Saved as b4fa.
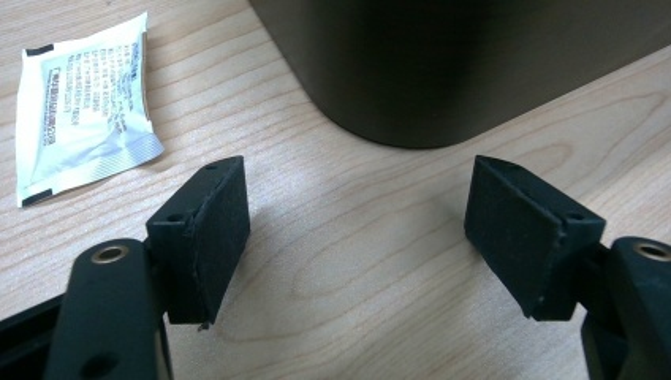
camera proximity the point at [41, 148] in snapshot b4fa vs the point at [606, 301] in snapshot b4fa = the point at [606, 301] in snapshot b4fa
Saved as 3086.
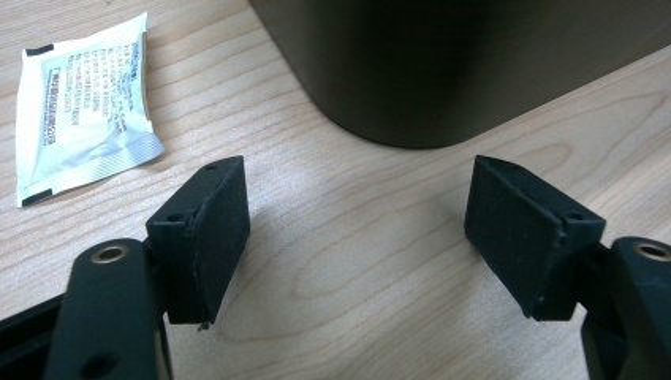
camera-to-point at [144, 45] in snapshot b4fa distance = 136 mm
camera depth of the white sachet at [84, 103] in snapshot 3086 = 119 mm
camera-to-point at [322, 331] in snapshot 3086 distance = 92 mm
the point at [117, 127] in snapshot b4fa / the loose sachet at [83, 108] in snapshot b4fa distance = 18 mm
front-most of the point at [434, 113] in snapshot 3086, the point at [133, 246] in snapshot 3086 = the point at [133, 246] in snapshot 3086
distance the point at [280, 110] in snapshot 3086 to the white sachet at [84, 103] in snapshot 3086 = 69 mm
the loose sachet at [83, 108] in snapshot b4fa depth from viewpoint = 119 mm
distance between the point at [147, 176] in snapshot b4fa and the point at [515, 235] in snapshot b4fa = 107 mm
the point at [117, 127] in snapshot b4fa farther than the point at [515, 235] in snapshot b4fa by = 39 mm
